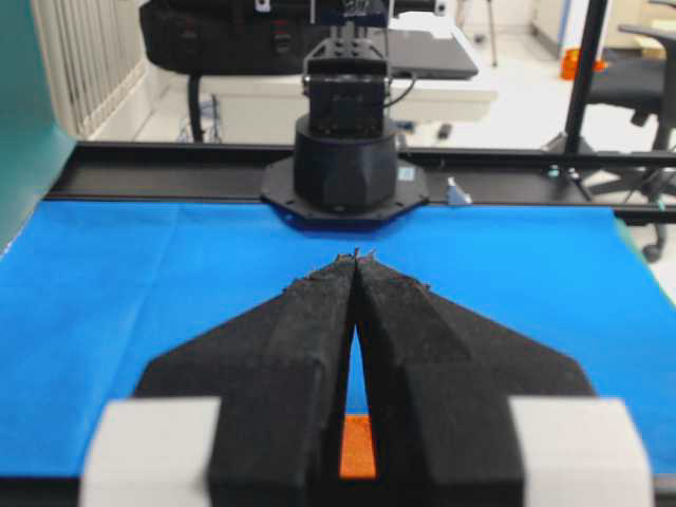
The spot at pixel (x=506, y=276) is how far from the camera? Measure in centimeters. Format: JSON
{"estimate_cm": 65.2}
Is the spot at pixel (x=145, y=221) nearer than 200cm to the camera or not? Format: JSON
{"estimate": true}
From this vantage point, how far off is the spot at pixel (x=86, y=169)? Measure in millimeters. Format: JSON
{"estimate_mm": 852}
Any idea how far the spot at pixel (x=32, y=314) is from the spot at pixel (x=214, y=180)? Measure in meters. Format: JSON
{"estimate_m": 0.299}
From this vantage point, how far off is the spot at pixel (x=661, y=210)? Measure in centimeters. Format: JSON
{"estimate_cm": 78.0}
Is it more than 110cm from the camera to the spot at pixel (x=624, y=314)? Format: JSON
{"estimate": false}
